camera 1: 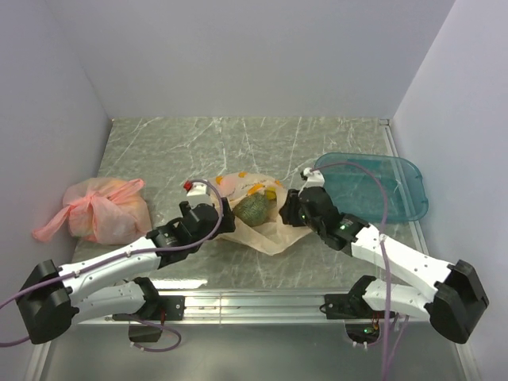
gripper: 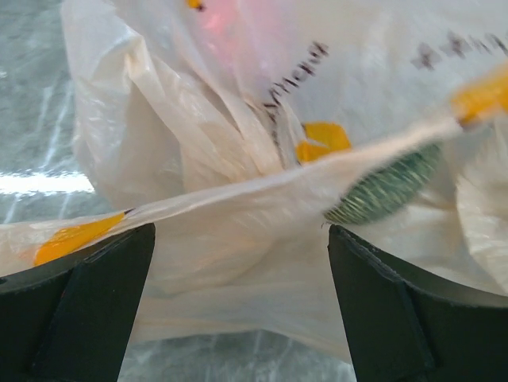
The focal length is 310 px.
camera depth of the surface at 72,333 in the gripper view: 84mm.
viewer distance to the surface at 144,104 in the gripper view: 176mm.
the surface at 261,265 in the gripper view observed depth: 212mm.
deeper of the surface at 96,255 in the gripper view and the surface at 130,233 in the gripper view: The surface at 130,233 in the gripper view.
